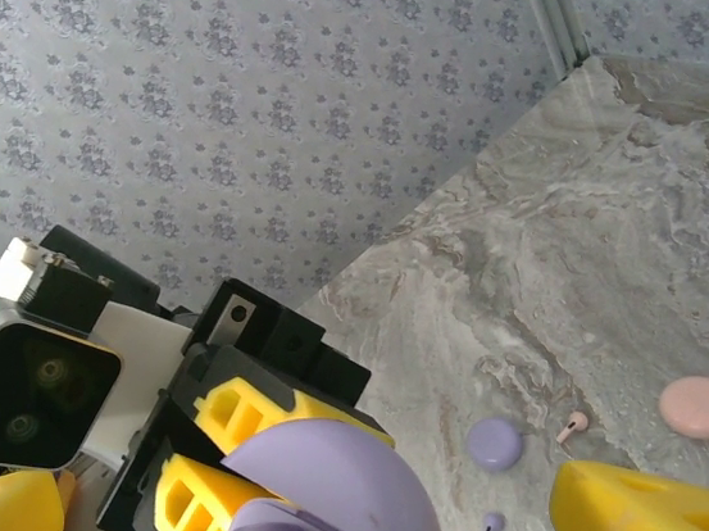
<question>If you stood in front of the camera looking at it, would the round pink disc be on your right?</question>
<answer>no</answer>
<question>To grab the round pink disc from the side while staying clear of the pale pinkish earbud near (576, 423), approach from its right or left side, camera's view?</question>
<answer>right</answer>
<question>In an image editor, if I drag the gripper horizontally until it overlaps the pale pinkish earbud near (576, 423), which direction, right or left, do I drag?</question>
<answer>right</answer>
